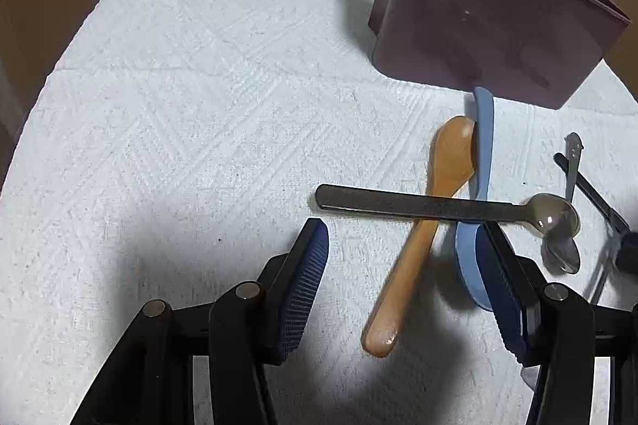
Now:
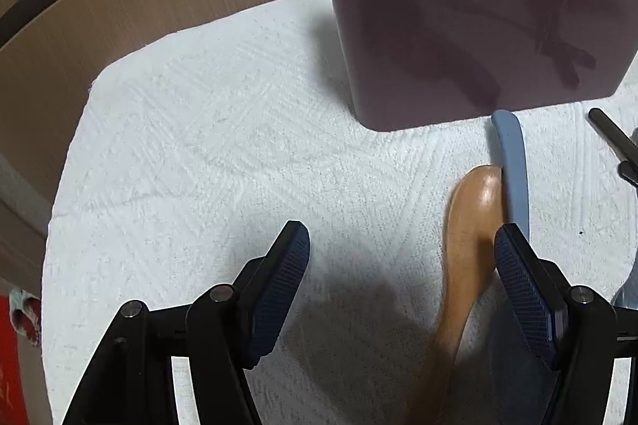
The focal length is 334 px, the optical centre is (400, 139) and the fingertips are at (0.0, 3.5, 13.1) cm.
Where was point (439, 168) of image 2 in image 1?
[430, 111]
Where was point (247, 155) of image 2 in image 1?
[281, 62]
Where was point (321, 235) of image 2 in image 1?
[339, 131]
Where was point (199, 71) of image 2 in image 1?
out of view
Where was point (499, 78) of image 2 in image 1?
[481, 66]
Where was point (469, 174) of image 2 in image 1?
[452, 119]
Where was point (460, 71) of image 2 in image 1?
[453, 55]
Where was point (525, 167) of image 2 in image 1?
[492, 128]
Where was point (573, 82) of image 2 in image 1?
[530, 91]
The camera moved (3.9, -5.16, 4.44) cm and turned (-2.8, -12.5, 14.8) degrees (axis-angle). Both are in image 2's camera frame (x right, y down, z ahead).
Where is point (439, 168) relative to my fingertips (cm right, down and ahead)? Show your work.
Same point in image 1: (430, 111)
Lens distortion: small
Without the rotation = (430, 111) rotated by (2.8, 12.5, -14.8) degrees = (495, 76)
Parallax in y = 76 − 168 = -92 px
Pixels from centre = 76 − 139 = -63 px
Depth = (focal length × move down − pixels from centre × move ahead) ÷ parallax = (334 × (-5.16) − (-63) × 4.44) ÷ (-92) = (-1723.44 − (-279.72)) ÷ (-92) = -1443.72 ÷ (-92) = 15.7 cm
Right of the camera = (x − centre x) × depth ÷ focal length = (439 − 400) × 15.7 ÷ 334 = 1.8 cm
Down from the camera = (y − centre y) × depth ÷ focal length = (168 − 139) × 15.7 ÷ 334 = 1.4 cm
From the fingertips = (right, down, depth) − fingertips = (1.8, 1.4, 15.7) − (0.0, 3.5, 13.1) = (1.8, -2.1, 2.6) cm
Would closing now pinch that exact spot? no
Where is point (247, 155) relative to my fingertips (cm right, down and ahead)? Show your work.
Same point in image 1: (281, 62)
Lens distortion: small
Without the rotation = (281, 62) rotated by (2.8, 12.5, -14.8) degrees = (340, 72)
Parallax in x = 340 − 247 = 93 px
Pixels from centre = 340 − 400 = -60 px
Depth = (focal length × move right − pixels from centre × move ahead) ÷ parallax = (334 × 3.9 − (-60) × 4.44) ÷ 93 = (1302.6 − (-266.4)) ÷ 93 = 1569 ÷ 93 = 16.9 cm
Right of the camera ≈ -8.4 cm
Down from the camera ≈ 0.9 cm
From the fingertips = (right, down, depth) − fingertips = (-8.4, 0.9, 16.9) − (0.0, 3.5, 13.1) = (-8.4, -2.6, 3.8) cm
Would closing now pinch that exact spot? no
